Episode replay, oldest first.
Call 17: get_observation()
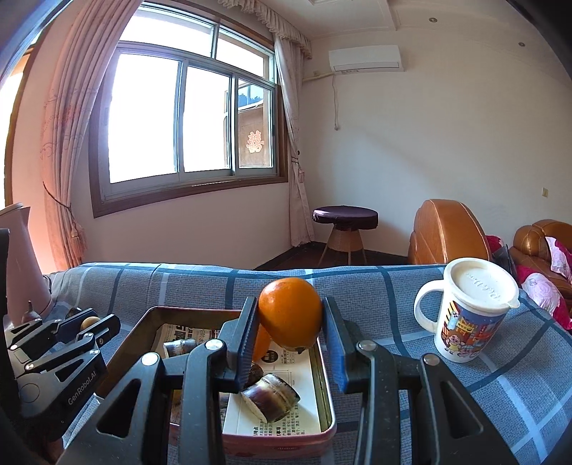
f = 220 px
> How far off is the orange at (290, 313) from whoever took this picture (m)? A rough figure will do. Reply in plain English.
The depth at the orange at (290, 313) is 0.1 m.
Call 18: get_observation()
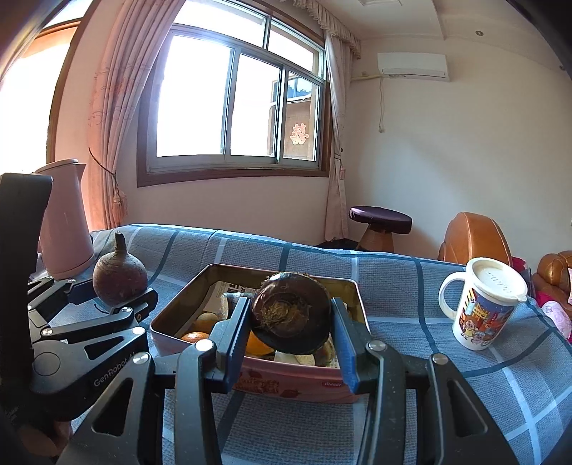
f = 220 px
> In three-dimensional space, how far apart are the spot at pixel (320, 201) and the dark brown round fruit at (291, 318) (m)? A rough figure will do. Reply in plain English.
The real-world distance between the spot at pixel (320, 201) and the dark brown round fruit at (291, 318) is approximately 2.3 m.
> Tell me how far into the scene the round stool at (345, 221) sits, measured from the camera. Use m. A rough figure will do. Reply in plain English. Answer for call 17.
Measured from the camera, the round stool at (345, 221) is 1.8 m away.
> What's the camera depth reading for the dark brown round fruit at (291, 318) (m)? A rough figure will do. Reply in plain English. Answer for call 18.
Seen from the camera, the dark brown round fruit at (291, 318) lies at a depth of 0.1 m.
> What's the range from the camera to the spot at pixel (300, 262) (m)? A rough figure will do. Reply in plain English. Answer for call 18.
The spot at pixel (300, 262) sits 0.3 m from the camera.
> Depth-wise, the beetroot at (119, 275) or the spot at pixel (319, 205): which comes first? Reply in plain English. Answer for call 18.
Of the two, the beetroot at (119, 275) and the spot at pixel (319, 205), the one nearest the camera is the beetroot at (119, 275).
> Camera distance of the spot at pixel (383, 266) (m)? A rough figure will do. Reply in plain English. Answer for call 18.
The z-distance from the camera to the spot at pixel (383, 266) is 0.3 m.
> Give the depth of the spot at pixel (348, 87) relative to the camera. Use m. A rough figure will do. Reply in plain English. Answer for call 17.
Looking through the camera, the spot at pixel (348, 87) is about 1.9 m away.
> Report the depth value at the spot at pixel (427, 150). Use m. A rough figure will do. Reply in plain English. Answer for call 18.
The z-distance from the camera to the spot at pixel (427, 150) is 1.8 m.
